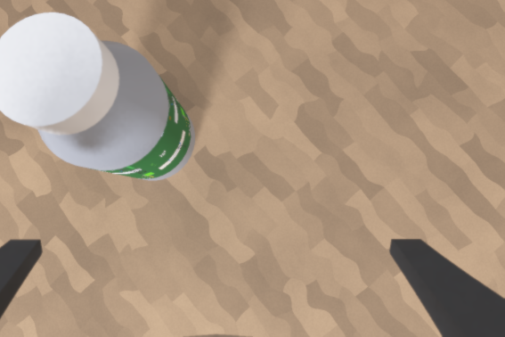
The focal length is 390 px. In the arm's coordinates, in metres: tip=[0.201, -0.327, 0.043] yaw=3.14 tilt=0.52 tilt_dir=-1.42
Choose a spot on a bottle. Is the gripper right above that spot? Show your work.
Bottle: at (89, 98)
Spot straight below the gripper: (234, 223)
Gap right in the picture: about -0.030 m
Gap up in the picture: about 0.035 m
Picture right, in the arm's axes = (cos(yaw), sin(yaw)) = (cos(3.14), sin(3.14)) = (-1.000, 0.002)
Picture up, in the arm's axes = (-sin(yaw), cos(yaw)) = (-0.002, -1.000)
Move = gap right * picture right + gap up * picture up = -0.030 * (-1.000, 0.002) + 0.035 * (-0.002, -1.000) = (0.030, -0.035) m
Goal = tip + move = (0.201, -0.327) + (0.030, -0.035) = (0.231, -0.362) m
Distance to move = sqrt(0.030^2 + (-0.035)^2) = 0.046 m
Lined up (within 0.02 m)? 0.046 >= 0.02, so no
